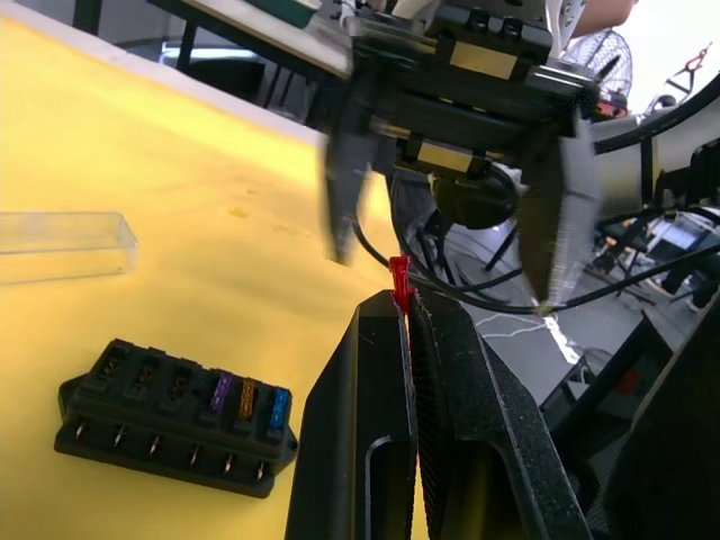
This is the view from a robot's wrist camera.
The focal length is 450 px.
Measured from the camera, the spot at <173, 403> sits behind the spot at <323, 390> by 4.6 inches.
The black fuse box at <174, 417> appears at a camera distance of 7.1 inches.
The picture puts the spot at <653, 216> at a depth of 11.7 inches.
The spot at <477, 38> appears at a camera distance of 4.8 inches.
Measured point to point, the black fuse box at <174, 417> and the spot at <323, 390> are 5.5 inches apart.
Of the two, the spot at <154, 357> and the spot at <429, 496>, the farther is the spot at <154, 357>.
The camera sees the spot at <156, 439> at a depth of 7.1 inches.
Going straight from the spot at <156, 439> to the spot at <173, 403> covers 0.6 inches.
